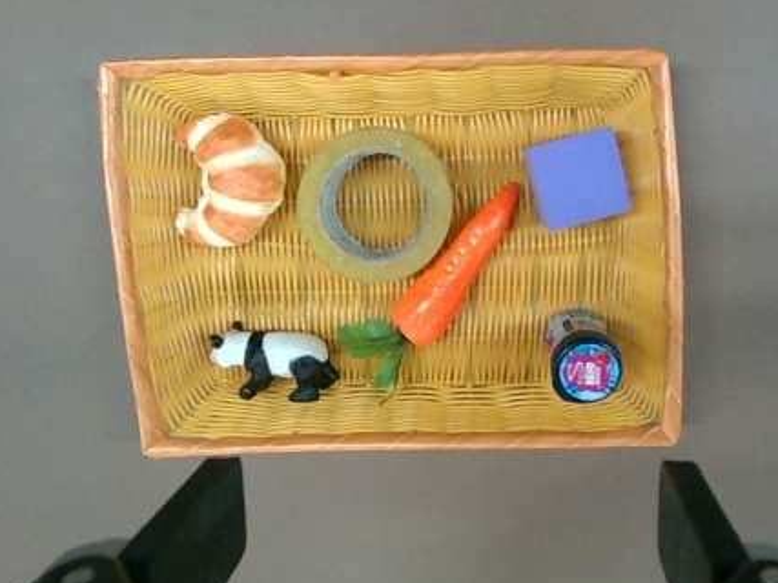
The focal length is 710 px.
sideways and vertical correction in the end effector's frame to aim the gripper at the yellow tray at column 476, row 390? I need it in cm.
0.6 cm to the left, 9.6 cm down

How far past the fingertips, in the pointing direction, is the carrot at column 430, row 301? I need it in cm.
around 36.0 cm

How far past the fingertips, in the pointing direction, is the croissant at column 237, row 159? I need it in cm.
around 34.6 cm

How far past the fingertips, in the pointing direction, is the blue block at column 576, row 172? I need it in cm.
around 33.3 cm

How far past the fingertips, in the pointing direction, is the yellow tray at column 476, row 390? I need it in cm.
around 39.0 cm

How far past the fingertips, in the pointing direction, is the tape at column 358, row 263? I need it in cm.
around 34.5 cm

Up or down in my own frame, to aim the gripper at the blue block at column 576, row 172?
up

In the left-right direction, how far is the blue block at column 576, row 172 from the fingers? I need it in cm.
6.5 cm to the right

